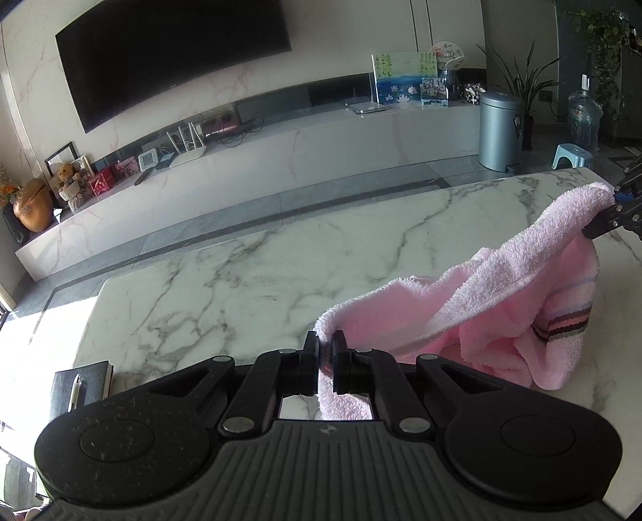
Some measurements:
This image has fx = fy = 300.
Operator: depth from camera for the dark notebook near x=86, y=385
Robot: 27.1 centimeters
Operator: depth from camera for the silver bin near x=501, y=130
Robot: 114.6 centimeters
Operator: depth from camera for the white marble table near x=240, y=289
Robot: 39.5 centimeters
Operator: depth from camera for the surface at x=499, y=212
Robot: 42.3 centimeters
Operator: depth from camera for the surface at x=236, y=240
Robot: 48.4 centimeters
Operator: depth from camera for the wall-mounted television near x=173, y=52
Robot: 97.7 centimeters
